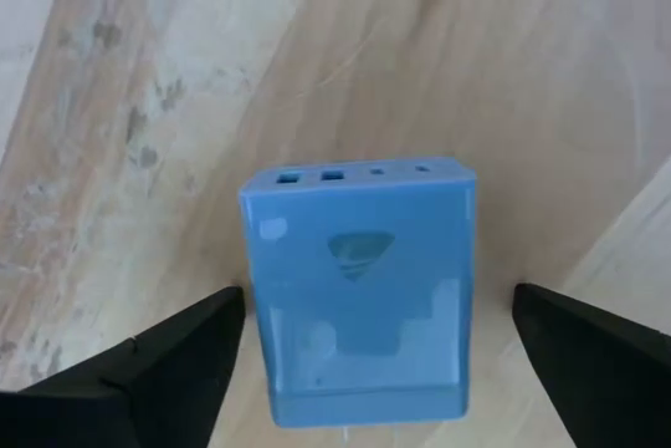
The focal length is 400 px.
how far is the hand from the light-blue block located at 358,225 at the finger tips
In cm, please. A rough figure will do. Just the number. 4
